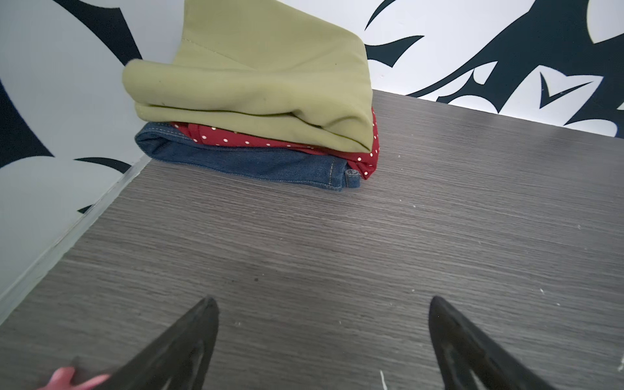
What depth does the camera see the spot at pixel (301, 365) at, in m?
0.139 m.
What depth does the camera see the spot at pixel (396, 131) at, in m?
0.315 m.
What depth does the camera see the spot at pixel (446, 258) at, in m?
0.198 m.
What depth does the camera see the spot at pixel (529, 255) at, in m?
0.210 m.
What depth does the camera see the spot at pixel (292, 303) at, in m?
0.161 m.
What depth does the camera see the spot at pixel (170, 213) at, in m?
0.195 m.
